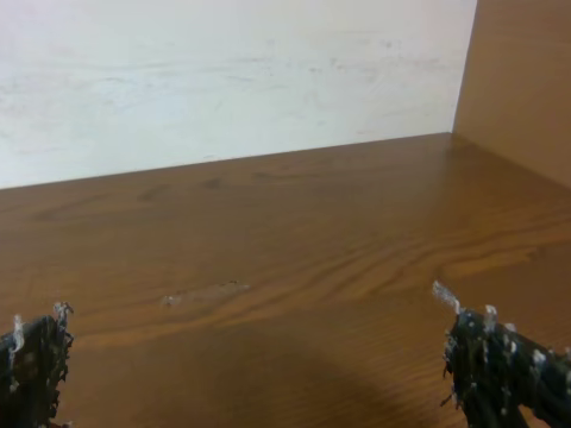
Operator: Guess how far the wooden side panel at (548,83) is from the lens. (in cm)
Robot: 55.2 centimeters.
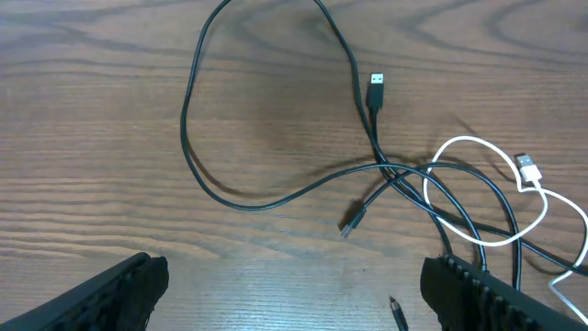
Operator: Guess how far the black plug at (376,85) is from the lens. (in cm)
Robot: 31.8 centimeters.
